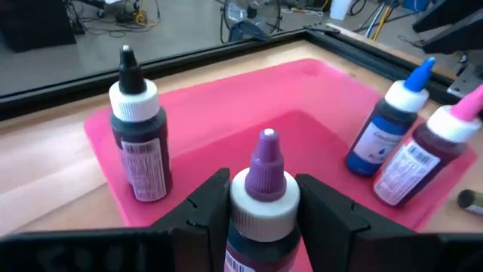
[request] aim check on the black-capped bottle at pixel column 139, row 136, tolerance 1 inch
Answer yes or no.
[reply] No
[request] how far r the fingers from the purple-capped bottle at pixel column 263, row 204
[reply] About 1 inch
